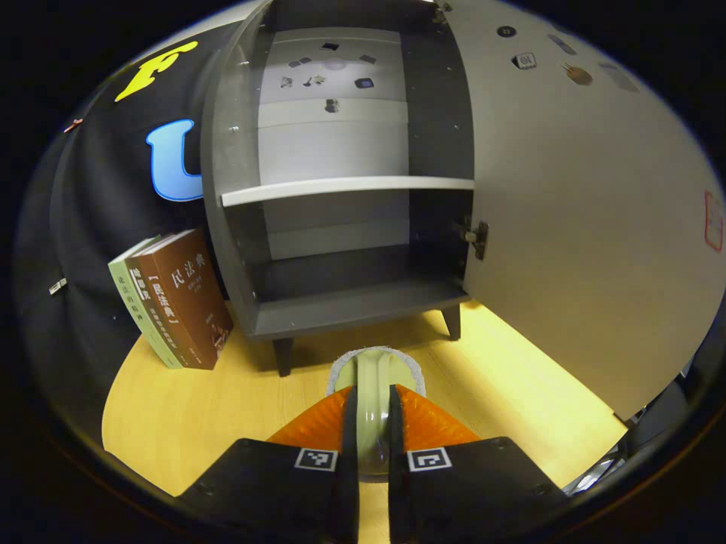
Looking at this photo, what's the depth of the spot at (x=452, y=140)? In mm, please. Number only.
338
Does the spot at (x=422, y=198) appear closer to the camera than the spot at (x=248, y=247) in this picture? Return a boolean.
False
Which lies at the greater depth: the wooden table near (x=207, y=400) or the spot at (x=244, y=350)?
spot at (x=244, y=350)
